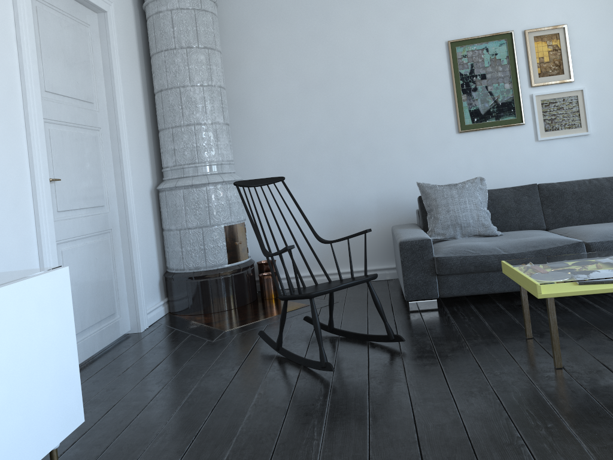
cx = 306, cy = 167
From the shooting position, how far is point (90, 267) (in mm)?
3386

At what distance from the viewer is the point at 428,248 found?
3.51m

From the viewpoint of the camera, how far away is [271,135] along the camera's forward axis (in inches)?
189

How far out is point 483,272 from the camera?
3.47 meters

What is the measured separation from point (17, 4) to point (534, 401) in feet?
10.2

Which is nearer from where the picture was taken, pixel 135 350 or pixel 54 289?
pixel 54 289

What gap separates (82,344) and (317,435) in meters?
1.85

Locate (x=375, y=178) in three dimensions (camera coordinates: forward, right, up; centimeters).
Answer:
(470, 62, -10)

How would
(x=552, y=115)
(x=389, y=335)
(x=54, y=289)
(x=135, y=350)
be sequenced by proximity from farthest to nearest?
(x=552, y=115) → (x=135, y=350) → (x=389, y=335) → (x=54, y=289)

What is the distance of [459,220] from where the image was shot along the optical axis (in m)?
3.91

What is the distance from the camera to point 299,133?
4.78 meters

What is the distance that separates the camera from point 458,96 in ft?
15.1

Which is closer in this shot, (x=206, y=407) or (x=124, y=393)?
(x=206, y=407)

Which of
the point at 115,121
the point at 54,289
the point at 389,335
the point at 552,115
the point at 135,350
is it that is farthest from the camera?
the point at 552,115

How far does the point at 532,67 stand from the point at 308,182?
7.18 ft

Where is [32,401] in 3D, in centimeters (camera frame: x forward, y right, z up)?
(178, -93, -79)

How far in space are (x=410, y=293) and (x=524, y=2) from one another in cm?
277

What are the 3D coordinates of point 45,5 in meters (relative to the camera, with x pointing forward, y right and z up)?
(3.24, -1.60, 0.99)

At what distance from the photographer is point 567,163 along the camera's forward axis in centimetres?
452

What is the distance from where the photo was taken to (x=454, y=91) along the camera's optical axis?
4.61 meters

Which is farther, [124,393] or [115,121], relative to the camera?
[115,121]

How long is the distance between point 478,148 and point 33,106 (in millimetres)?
3458

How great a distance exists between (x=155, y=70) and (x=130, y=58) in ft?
0.74
